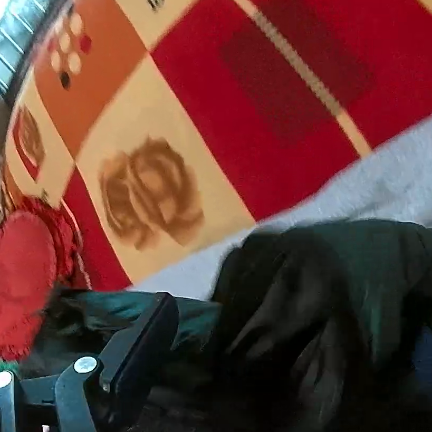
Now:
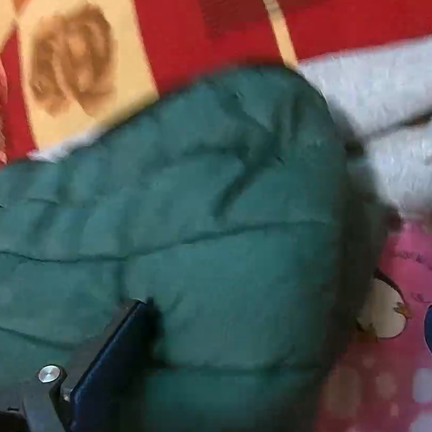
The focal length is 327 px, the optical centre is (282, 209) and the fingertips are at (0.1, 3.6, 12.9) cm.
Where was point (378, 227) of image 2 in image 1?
out of view
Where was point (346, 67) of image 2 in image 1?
[418, 139]
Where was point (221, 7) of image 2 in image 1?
[284, 117]
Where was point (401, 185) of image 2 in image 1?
out of view
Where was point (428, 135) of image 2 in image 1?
out of view
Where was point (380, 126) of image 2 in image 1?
out of view
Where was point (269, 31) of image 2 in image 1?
[338, 130]
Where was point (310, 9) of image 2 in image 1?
[366, 97]
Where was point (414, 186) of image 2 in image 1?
out of view
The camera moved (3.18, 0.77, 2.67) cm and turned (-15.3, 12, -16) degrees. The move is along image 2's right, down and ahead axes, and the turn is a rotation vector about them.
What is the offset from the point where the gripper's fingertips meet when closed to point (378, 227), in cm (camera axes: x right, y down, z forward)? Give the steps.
In image 1: out of view, so can't triangulate
Estimated depth: about 16.9 cm
Right of the camera: about 5.1 cm
Down from the camera: about 1.0 cm
From the fingertips = (right, down, depth) - fingertips = (5.1, 1.0, 16.9) - (0.1, 3.6, 12.9) = (5.0, -2.6, 4.0) cm
Would closing now pinch that exact spot? no
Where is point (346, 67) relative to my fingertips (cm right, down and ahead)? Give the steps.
In image 1: (418, 139)
Lens distortion: too large to triangulate
Estimated depth: about 21.6 cm
Right of the camera: about 4.6 cm
Down from the camera: about -10.2 cm
From the fingertips = (right, down, depth) - fingertips = (4.6, -10.2, 21.6) - (0.1, 3.6, 12.9) = (4.5, -13.8, 8.7) cm
Would closing now pinch that exact spot? no
